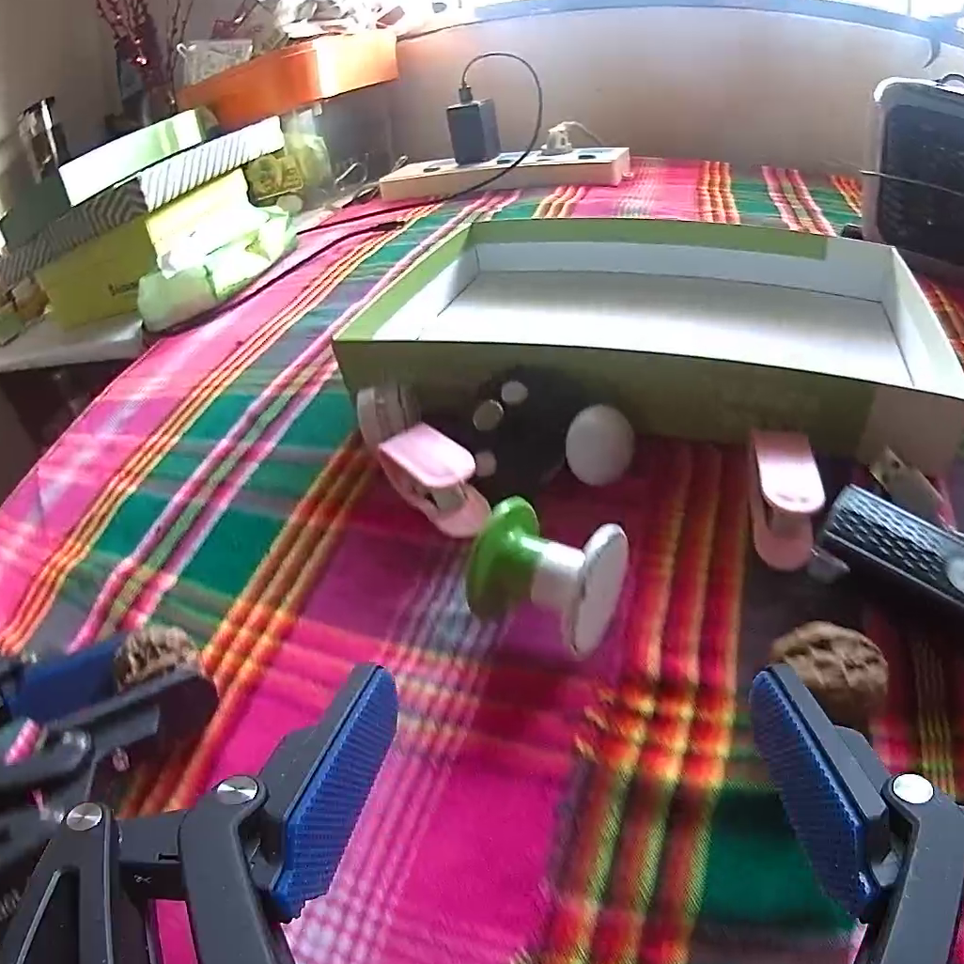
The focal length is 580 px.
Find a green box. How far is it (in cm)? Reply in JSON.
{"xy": [715, 331], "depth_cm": 25.0}
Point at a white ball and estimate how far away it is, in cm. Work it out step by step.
Location: (600, 437)
Edge pixels: (599, 405), (599, 485)
Size in pixels = 485 - 405 = 80 px
Actual size ≈ 2.5 cm
Depth = focal length · actual size / size in pixels = 580 · 2.5 / 80 = 18.1 cm
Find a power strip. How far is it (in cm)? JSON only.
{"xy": [596, 165], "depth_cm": 45.0}
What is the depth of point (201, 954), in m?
0.04
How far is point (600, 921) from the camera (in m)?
0.10
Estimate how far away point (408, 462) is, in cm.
17.1
